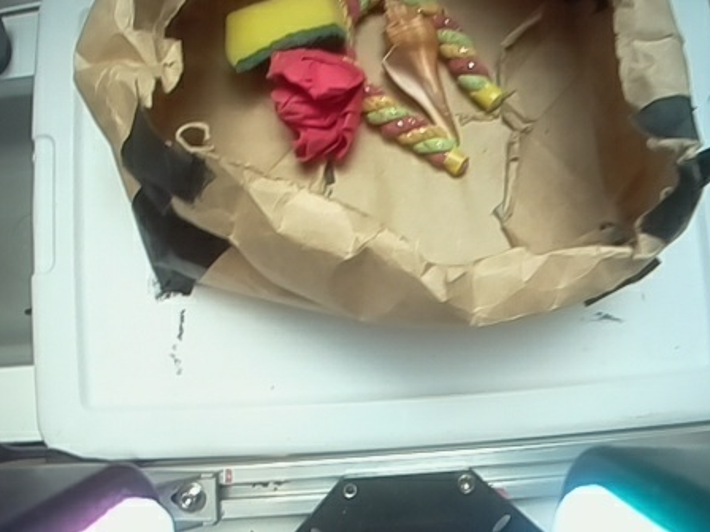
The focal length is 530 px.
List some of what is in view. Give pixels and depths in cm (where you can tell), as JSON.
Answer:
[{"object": "twisted rope", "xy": [457, 54]}, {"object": "green sponge", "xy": [284, 24], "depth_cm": 27.1}, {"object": "paper basket wall", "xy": [121, 34], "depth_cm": 21.0}, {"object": "red cloth wad", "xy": [317, 98], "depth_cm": 25.8}]

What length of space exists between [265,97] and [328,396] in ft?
0.57

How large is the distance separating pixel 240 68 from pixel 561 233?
0.631 ft

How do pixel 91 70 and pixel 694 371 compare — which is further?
pixel 694 371

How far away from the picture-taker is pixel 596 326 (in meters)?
0.28

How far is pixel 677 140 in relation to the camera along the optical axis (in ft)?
0.63

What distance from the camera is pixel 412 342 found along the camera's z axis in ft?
0.93

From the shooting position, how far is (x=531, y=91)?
30.4 centimetres

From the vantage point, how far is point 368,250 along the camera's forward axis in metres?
0.18

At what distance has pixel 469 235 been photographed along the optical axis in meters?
0.29

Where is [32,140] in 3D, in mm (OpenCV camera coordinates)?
(-193, -76, 307)

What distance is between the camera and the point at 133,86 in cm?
19.4

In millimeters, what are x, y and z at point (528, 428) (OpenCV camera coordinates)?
(94, 87, 276)

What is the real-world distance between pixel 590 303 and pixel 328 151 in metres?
0.16

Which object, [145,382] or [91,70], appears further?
[145,382]

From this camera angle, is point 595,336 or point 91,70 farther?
point 595,336

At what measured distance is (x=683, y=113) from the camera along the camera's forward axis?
19.5cm
